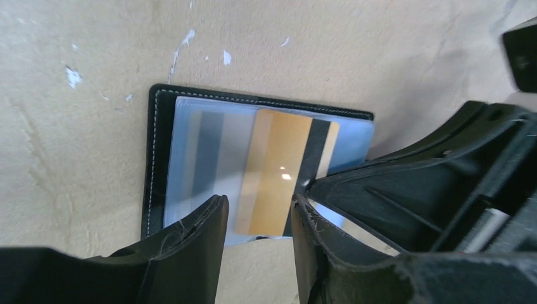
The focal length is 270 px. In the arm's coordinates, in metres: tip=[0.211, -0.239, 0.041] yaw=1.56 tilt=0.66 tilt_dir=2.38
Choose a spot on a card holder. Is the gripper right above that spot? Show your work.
Card holder: at (164, 93)
Spot straight below the gripper: (241, 182)
Offset right in the picture ≈ -0.038 m
Offset up in the picture ≈ 0.057 m
Picture right, in the arm's axes = (cos(yaw), sin(yaw)) = (cos(1.56), sin(1.56)) = (0.011, 1.000)
Picture up, in the arm's axes = (-sin(yaw), cos(yaw)) = (-1.000, 0.011)
Move = offset right · picture right + offset up · picture up = -0.038 · (0.011, 1.000) + 0.057 · (-1.000, 0.011) = (-0.057, -0.037) m
Target = tip + move = (0.211, -0.239) + (-0.057, -0.037) = (0.154, -0.276) m
Length of the move = √((-0.057)² + (-0.037)²) = 0.068 m
Lined up (within 0.02 m)? 0.068 ≥ 0.02, so no
